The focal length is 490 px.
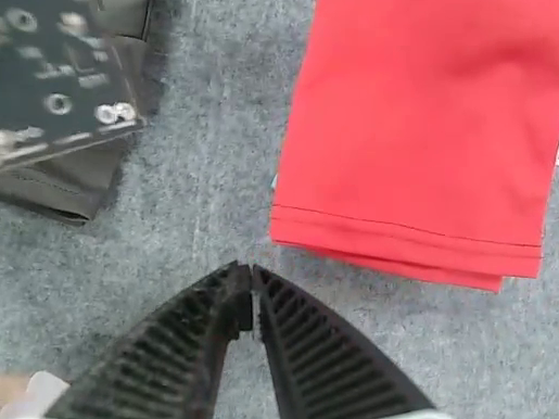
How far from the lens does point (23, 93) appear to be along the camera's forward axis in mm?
105

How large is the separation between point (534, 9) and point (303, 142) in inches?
5.21

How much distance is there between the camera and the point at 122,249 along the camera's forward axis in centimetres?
27.3

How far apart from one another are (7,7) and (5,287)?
194 mm

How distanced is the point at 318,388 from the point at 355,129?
0.18 meters

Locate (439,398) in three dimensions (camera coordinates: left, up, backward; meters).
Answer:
(-0.113, -0.135, -0.350)

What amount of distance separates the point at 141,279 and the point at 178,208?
0.04 metres

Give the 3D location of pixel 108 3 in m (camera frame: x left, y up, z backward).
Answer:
(0.092, 0.110, -0.267)

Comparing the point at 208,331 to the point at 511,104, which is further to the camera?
the point at 511,104

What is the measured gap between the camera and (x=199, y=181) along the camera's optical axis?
0.941ft

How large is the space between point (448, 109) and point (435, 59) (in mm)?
27

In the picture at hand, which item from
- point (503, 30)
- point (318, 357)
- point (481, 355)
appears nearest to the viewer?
point (318, 357)

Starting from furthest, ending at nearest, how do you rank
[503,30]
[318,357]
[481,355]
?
[481,355]
[503,30]
[318,357]

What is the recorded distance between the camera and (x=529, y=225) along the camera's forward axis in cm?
27.1

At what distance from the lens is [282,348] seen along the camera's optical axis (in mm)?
105

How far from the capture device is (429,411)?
83 mm

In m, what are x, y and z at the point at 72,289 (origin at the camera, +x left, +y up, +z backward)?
(0.111, -0.043, -0.265)

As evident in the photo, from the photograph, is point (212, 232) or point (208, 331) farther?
point (212, 232)

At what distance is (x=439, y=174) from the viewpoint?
10.27 inches

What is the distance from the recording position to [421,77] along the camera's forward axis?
259 mm

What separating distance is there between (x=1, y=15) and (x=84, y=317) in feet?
0.65

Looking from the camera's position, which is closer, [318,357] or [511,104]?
[318,357]

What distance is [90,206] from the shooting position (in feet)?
0.88
